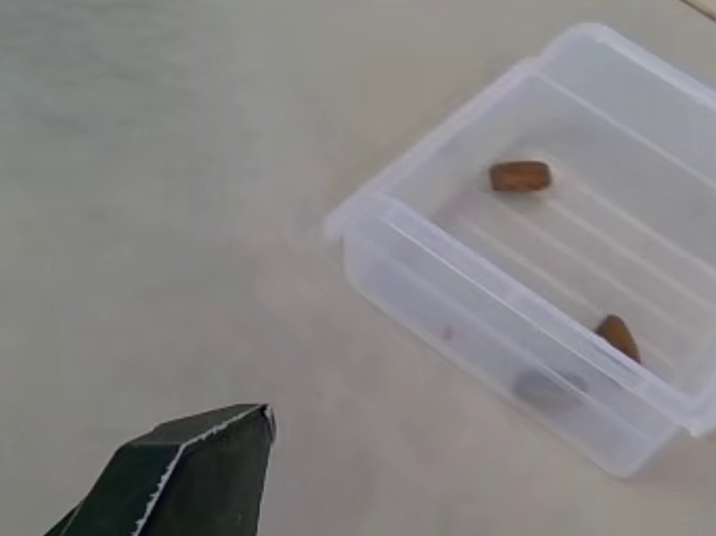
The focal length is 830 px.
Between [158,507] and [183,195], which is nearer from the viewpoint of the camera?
[158,507]

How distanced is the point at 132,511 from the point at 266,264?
16.4cm

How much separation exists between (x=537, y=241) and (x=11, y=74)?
0.163 meters

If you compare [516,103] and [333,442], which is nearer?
[333,442]

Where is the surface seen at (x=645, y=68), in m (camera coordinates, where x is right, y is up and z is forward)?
(0.082, 0.057, 0.234)

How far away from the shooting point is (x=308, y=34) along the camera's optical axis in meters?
0.291

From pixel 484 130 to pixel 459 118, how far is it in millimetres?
14

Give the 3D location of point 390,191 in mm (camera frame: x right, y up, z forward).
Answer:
(9, 19, 218)

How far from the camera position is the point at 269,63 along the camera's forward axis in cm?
28.0

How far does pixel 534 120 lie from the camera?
27.0 cm

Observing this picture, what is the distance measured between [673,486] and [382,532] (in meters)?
0.076

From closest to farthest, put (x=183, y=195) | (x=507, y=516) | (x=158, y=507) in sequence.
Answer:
(x=158, y=507) < (x=507, y=516) < (x=183, y=195)

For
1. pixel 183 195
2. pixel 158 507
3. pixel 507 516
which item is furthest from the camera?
pixel 183 195

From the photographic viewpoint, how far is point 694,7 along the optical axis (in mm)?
337

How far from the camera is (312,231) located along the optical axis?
24.0cm

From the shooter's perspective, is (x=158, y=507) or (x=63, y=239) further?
(x=63, y=239)

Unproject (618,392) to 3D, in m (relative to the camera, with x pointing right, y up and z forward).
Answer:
(0.058, -0.027, 0.177)

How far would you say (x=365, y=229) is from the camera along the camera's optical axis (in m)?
0.202

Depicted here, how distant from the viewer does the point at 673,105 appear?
0.236m

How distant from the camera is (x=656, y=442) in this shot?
18.5 centimetres

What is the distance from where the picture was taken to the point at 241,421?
93mm

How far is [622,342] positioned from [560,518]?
54 mm

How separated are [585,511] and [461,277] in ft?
0.217
